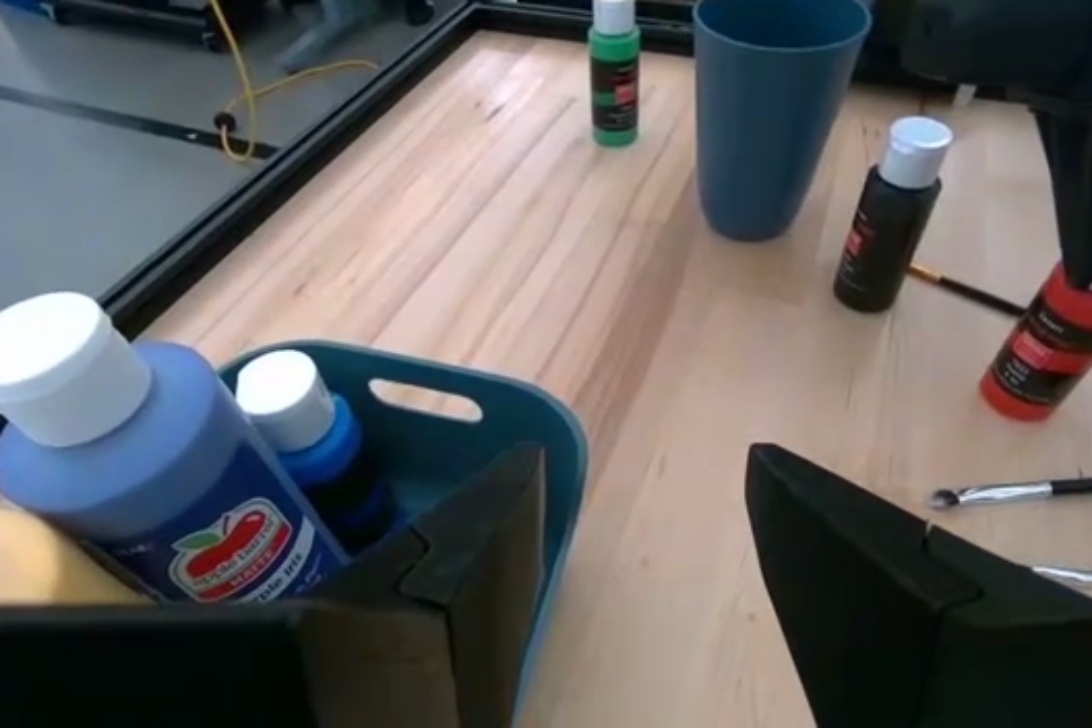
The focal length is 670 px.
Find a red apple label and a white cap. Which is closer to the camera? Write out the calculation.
Red apple label: at (232, 551), depth ≈ 17.5 cm
White cap: at (56, 369), depth ≈ 13.3 cm
Depths: 13.3 < 17.5
Closer to the camera: white cap
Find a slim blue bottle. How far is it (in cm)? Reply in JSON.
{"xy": [135, 460], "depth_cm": 14.8}
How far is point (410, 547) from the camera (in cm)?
7.1
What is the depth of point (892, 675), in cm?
6.5
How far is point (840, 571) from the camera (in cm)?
7.4
